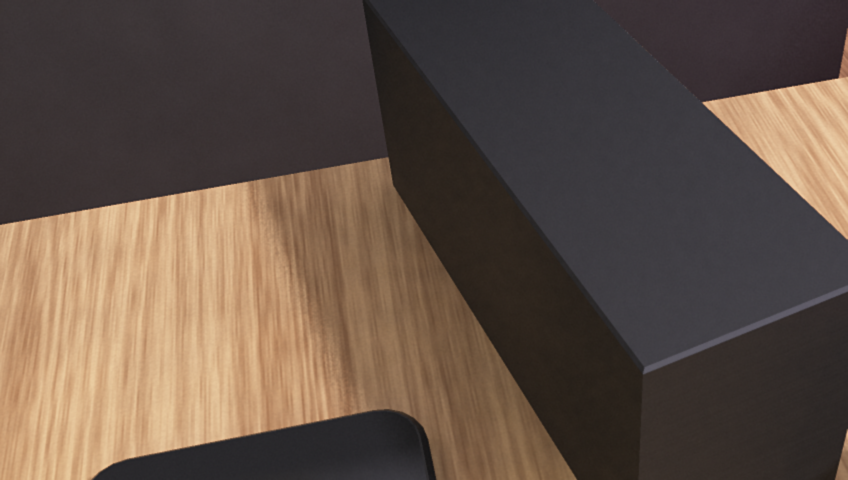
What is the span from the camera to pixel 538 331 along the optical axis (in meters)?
0.222

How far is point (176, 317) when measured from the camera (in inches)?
11.05

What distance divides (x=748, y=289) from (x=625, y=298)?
20mm

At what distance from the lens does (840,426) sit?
0.211 meters

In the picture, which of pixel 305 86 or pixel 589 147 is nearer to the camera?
pixel 589 147

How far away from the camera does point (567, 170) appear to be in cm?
21.2

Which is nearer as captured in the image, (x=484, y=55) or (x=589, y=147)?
(x=589, y=147)

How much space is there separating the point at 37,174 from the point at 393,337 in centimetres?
29.8

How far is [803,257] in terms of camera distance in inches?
7.43

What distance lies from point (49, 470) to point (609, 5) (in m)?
0.331

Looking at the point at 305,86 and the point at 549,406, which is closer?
the point at 549,406

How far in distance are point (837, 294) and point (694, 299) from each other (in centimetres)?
2.3

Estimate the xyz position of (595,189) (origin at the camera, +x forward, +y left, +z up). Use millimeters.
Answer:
(207, -32, 9)

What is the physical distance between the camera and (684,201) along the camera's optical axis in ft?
0.662

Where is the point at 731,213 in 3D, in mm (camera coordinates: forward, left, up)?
(198, -55, 5)

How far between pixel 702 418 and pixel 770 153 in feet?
0.434

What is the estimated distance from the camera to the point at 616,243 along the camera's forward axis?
0.643 feet

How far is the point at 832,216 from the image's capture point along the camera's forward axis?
0.282 meters

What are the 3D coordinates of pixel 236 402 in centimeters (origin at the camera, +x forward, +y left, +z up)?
(25.8, 4.4, -3.8)

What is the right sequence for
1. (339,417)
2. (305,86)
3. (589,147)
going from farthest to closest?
(305,86) > (339,417) > (589,147)

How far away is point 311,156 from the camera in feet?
1.716

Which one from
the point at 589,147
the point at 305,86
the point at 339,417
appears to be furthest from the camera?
the point at 305,86

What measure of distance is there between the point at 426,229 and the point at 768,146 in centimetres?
9.8
